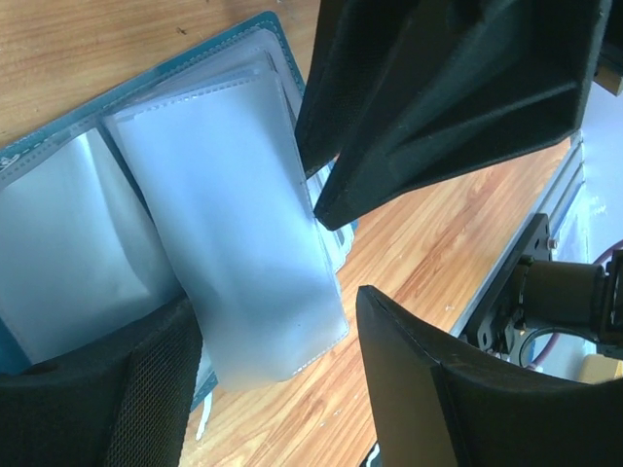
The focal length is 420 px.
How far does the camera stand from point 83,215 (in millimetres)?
109

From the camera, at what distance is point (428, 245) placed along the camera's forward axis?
0.921 ft

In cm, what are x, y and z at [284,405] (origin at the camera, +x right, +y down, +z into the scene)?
(-1.2, 7.7, 18.7)

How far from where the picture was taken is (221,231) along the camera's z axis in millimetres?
126

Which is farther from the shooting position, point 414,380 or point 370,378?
point 370,378

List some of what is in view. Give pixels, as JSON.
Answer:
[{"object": "clear pockets", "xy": [229, 224]}]

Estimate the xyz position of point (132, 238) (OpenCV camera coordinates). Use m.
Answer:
(-0.052, 0.002, 0.118)

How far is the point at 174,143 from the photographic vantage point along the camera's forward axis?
115mm

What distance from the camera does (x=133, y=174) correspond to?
116mm

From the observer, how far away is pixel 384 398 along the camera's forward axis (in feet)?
0.364

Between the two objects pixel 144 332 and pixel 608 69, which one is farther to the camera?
pixel 608 69

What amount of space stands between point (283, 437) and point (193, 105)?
14.9 centimetres

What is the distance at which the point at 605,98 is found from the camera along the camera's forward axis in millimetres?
566

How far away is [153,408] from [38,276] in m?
0.046

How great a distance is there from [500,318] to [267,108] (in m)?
0.320

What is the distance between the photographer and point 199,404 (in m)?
0.153

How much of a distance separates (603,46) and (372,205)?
7.3 centimetres

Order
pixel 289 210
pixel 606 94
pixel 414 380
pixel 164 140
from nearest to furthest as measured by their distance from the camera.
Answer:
pixel 414 380, pixel 164 140, pixel 289 210, pixel 606 94
